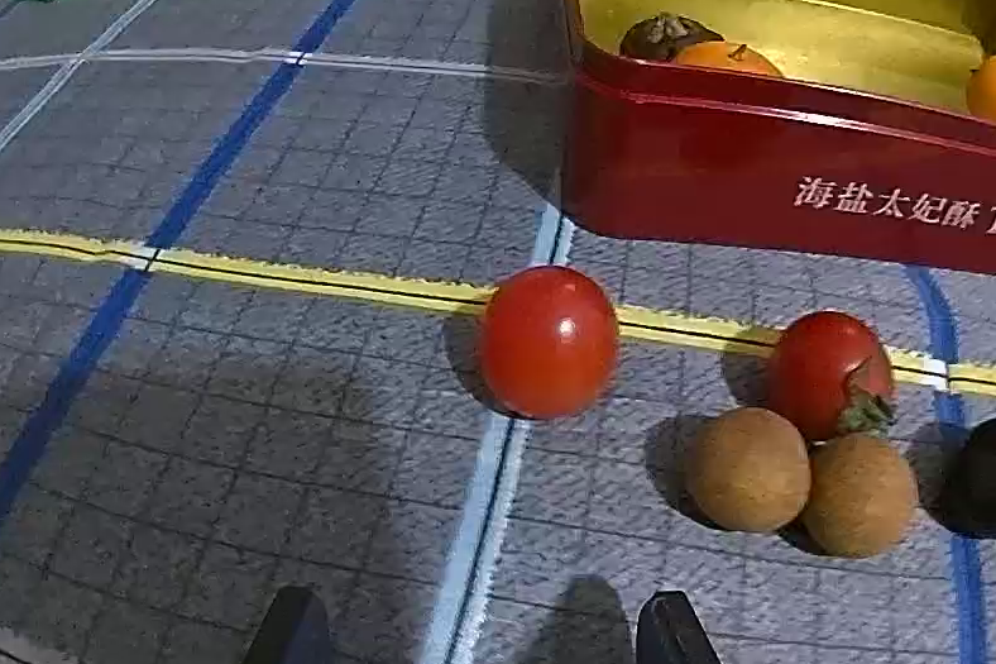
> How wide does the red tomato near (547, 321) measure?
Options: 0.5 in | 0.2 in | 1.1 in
1.1 in
